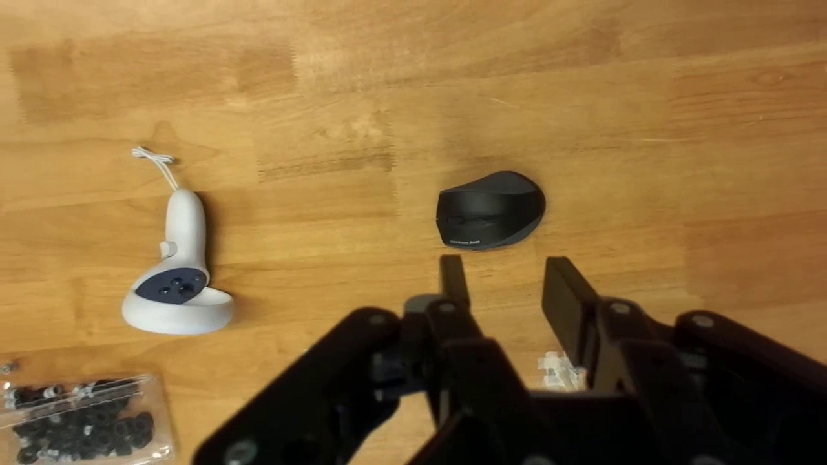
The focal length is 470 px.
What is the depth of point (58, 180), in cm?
48.3
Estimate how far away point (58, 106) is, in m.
0.466
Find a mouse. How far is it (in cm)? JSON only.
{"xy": [491, 210], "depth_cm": 43.2}
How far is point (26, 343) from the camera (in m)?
0.525
